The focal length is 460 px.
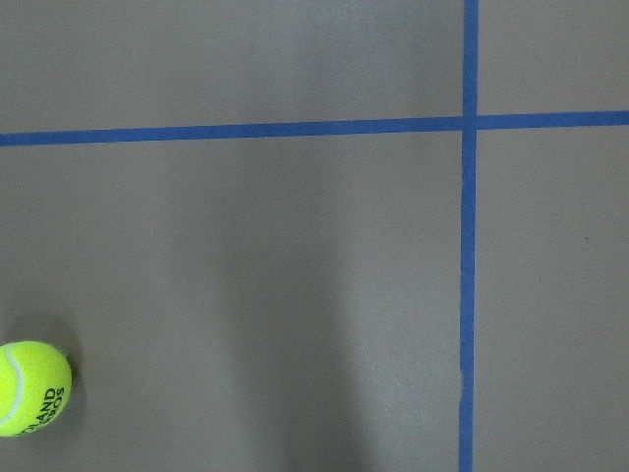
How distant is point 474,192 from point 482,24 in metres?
0.117

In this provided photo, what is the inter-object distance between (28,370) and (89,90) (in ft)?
0.702

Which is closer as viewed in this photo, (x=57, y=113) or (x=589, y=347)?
(x=589, y=347)

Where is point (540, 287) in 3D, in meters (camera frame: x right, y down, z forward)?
(0.164, 0.038, 0.329)

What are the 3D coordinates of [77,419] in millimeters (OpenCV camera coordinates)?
(-195, 152, 376)

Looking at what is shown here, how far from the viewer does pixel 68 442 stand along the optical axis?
0.378 metres

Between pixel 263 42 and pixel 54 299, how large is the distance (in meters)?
0.263

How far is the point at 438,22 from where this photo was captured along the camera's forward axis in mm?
322

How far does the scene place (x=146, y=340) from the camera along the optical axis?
0.364 m

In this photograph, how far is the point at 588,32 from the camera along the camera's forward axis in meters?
0.311

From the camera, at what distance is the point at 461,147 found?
327mm

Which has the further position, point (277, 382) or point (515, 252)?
point (277, 382)

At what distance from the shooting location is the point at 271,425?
35.8cm

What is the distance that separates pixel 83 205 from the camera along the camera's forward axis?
362 millimetres

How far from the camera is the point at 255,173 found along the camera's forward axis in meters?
0.345

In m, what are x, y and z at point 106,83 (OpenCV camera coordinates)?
(-0.160, -0.118, 0.352)

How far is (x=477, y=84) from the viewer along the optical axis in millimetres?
322

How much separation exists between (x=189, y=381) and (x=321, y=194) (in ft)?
0.597

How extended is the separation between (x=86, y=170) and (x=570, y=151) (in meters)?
0.362

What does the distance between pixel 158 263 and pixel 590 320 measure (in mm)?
325

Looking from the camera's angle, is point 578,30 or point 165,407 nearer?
point 578,30
